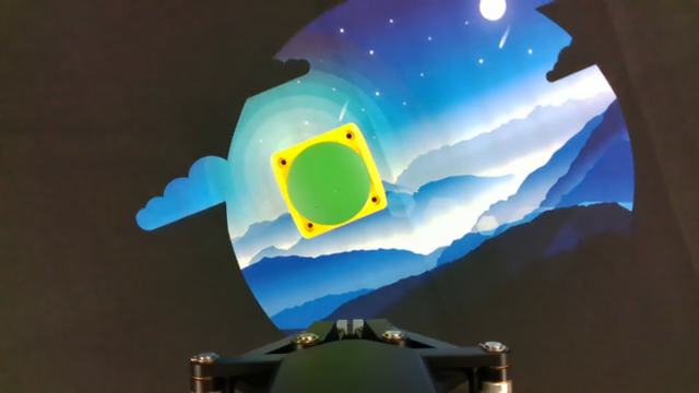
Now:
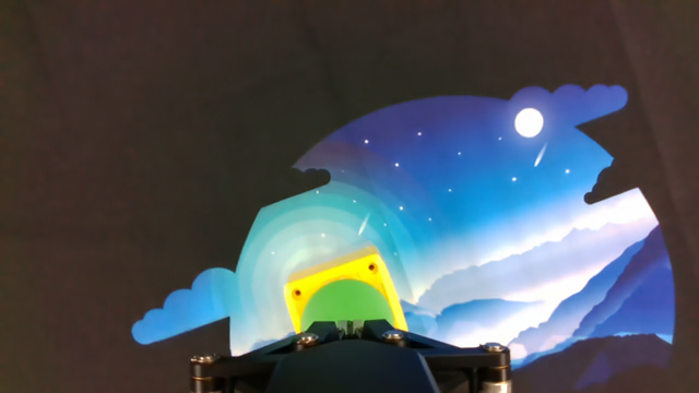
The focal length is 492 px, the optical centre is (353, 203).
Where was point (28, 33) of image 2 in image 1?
out of view
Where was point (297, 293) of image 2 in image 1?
[283, 162]
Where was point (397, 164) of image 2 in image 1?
[371, 51]
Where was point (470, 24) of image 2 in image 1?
out of view
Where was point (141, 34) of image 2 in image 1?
out of view
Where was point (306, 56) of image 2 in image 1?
out of view
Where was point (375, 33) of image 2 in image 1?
out of view
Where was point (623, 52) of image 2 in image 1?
out of view
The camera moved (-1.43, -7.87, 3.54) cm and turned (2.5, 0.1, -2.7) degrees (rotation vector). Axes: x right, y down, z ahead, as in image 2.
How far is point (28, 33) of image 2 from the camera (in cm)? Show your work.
In image 1: out of view, so can't triangulate
Depth ≈ 37.4 cm
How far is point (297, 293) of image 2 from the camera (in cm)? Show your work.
In image 1: (283, 162)
Lens distortion: small
Without the rotation = (283, 162) rotated by (-2.5, -0.1, 2.7) degrees = (284, 180)
Disparity in y = 180 - 293 = -113 px
Pixels from centre = 180 - 203 = -23 px
Depth = (focal length * move down - pixels from centre * move ahead) / disparity = (492 * (-7.87) - (-23) * 3.54) / (-113) = (-3872.04 - (-81.42)) / (-113) = -3790.62 / (-113) = 33.5 cm
